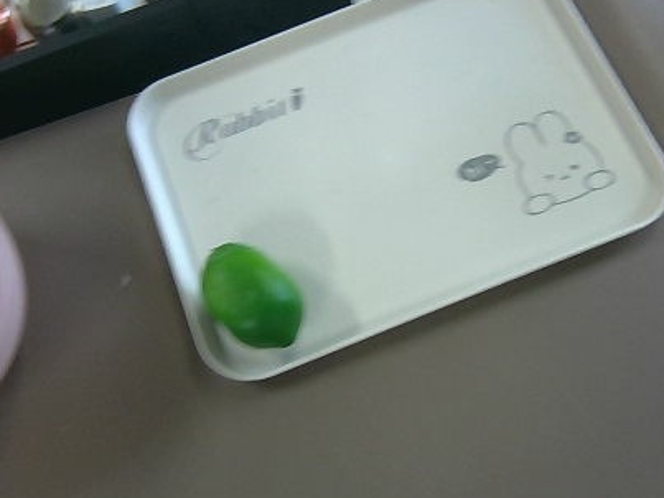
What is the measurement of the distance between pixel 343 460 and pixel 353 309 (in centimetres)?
9.2

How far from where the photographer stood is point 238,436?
18.30 inches

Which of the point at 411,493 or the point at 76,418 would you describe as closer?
the point at 411,493

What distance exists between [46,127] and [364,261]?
0.838ft

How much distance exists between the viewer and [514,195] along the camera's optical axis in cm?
48.6

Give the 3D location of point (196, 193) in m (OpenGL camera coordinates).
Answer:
(-0.090, 0.037, -0.525)

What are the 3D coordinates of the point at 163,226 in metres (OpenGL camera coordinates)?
(-0.109, 0.014, -0.514)

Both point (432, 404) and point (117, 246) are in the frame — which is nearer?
point (432, 404)

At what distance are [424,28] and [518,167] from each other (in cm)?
12.7

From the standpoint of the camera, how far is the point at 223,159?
0.533 m

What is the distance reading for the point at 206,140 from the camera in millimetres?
539

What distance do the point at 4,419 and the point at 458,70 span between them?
1.215ft

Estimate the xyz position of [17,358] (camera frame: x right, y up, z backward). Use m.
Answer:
(-0.198, -0.070, -0.507)

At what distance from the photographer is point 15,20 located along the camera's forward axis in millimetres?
629

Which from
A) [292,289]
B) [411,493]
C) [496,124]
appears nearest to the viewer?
[411,493]

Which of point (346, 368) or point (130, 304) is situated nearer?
point (346, 368)

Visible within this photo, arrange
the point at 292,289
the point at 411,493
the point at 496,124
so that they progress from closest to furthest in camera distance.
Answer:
the point at 411,493
the point at 292,289
the point at 496,124

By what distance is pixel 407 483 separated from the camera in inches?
17.20

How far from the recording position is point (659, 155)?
1.557 ft

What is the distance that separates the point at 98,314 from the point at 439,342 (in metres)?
0.220

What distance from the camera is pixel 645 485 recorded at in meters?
0.411

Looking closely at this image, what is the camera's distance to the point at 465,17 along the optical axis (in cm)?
54.1

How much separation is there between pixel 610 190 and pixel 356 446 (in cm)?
22.5
